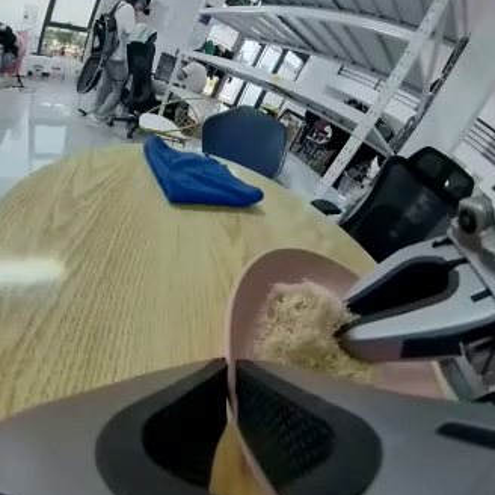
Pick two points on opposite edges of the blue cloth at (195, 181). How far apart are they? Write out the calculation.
Real span ~ 14.8 cm
Edges: (148, 163), (251, 203)
Apparent span = sqrt((251 - 148)**2 + (203 - 163)**2) = 110 px
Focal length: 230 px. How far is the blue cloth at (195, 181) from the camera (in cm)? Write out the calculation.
Distance from the camera = focal length * real span / apparent span = 230 * 14.8 / 110 = 30.9 cm
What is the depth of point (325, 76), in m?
4.079
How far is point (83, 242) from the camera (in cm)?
15.8
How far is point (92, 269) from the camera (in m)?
0.146
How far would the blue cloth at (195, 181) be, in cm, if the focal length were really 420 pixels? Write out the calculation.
Distance from the camera = focal length * real span / apparent span = 420 * 14.8 / 110 = 56.5 cm
